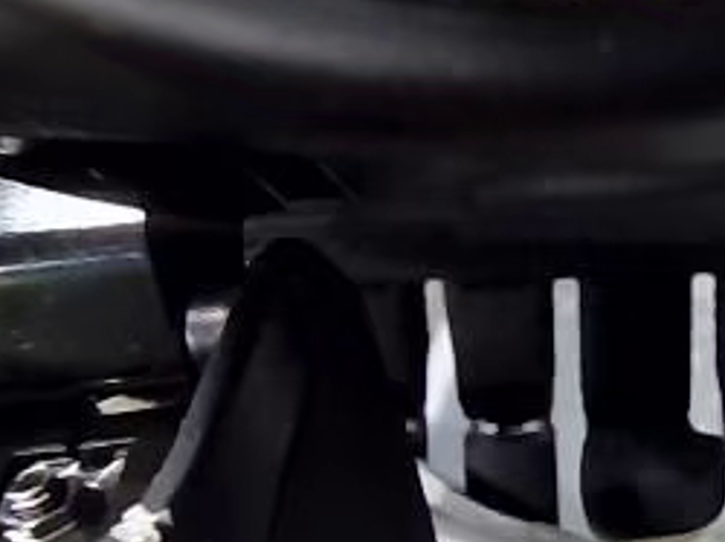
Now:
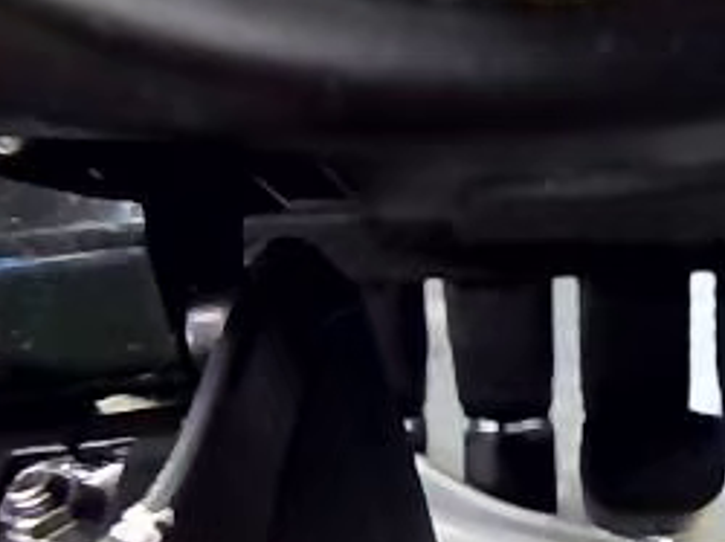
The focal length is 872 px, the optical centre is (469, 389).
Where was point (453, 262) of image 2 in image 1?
on the gripper
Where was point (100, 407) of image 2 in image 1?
moved
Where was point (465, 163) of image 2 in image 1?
on the gripper
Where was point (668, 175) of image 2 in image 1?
on the gripper
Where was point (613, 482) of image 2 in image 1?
moved
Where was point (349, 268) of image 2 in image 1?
on the gripper
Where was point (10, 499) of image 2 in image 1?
on the gripper
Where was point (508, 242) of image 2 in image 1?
on the gripper
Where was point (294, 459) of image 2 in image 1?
on the gripper
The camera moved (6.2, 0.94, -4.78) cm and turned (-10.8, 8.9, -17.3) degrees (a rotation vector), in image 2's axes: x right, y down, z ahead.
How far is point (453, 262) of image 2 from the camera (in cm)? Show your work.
Same point in image 1: it moves with the camera, so can't triangulate
Depth ≈ 8.4 cm
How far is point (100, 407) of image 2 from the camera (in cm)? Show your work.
Same point in image 1: it moved, so can't triangulate
Depth ≈ 6.6 cm
